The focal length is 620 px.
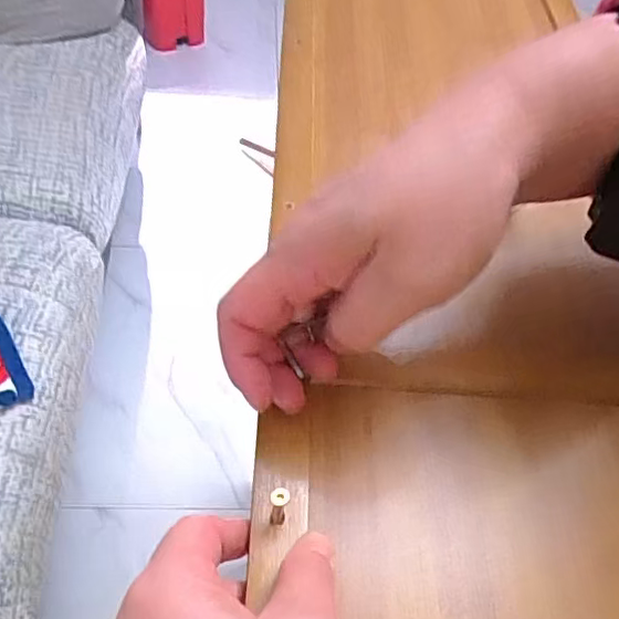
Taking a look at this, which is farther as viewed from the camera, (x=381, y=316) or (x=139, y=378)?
(x=139, y=378)

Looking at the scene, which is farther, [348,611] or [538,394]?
[538,394]

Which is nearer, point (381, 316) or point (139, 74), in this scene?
point (381, 316)

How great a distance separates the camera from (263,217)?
2184 millimetres

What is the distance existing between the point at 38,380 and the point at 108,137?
2.188 ft

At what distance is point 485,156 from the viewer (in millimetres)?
213

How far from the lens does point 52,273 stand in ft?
3.430

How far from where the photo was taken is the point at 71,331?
1010mm

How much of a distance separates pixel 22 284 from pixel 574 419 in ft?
3.042

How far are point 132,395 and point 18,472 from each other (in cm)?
64.7

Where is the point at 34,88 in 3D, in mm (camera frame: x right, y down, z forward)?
(-567, -434, 1374)

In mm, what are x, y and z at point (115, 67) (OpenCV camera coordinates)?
(-447, -530, 1546)

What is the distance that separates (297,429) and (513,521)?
0.305 ft

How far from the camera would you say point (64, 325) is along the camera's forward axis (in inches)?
39.28

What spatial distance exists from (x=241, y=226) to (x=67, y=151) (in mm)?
978

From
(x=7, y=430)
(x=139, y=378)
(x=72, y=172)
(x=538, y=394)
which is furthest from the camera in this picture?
(x=139, y=378)

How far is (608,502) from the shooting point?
9.62 inches

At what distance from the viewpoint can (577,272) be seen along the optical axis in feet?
1.120

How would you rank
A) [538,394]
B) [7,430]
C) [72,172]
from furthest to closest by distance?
[72,172] → [7,430] → [538,394]

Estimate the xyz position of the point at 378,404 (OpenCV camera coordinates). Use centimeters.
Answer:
(2.9, 4.3, 26.8)

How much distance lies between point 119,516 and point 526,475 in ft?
3.698

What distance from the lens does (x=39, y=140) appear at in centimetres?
126.5

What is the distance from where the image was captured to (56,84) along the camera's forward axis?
140.9cm
